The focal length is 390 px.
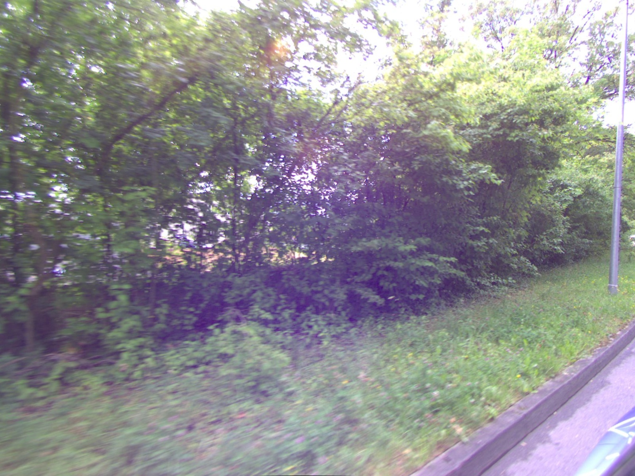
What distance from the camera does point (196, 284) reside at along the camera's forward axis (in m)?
4.69

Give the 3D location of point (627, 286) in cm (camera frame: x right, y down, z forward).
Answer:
(688, 103, 899)

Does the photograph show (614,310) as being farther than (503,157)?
No

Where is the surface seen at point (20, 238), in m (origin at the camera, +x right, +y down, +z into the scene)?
(-2.76, 0.00, 3.58)

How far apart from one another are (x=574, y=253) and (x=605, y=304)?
12566mm

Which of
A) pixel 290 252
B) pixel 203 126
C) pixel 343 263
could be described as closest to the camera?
pixel 203 126

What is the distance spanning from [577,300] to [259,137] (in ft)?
19.2

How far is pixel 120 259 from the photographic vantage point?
4068 millimetres

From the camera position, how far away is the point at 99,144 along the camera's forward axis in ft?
14.2

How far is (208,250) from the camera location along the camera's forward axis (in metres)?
4.93

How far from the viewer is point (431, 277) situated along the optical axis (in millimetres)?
6258

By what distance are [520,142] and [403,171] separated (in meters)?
2.56

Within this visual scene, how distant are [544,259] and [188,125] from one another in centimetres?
1427

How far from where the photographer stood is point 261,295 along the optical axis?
7.60m

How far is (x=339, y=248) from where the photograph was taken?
216 inches

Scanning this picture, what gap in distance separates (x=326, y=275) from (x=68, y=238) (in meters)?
3.25

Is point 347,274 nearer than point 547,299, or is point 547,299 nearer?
point 347,274

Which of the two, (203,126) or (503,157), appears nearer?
(203,126)

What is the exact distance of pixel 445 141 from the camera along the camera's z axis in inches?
193

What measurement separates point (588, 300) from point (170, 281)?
22.8 feet

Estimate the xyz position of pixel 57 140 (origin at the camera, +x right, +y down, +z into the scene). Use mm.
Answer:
(-2648, -958, 3928)

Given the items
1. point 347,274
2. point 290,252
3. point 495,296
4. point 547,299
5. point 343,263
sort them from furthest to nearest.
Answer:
1. point 495,296
2. point 547,299
3. point 290,252
4. point 347,274
5. point 343,263

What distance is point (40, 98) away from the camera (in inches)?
120
